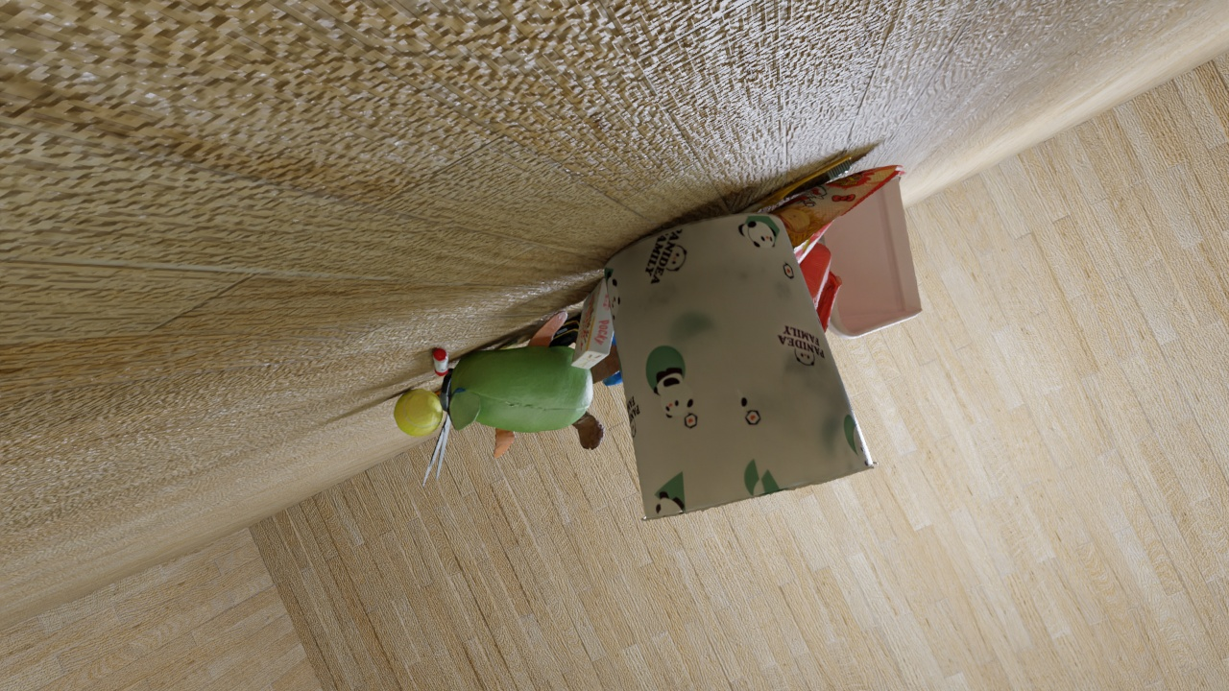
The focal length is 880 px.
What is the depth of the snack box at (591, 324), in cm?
103.3
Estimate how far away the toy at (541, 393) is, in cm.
113.2
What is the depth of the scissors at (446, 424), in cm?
118.0
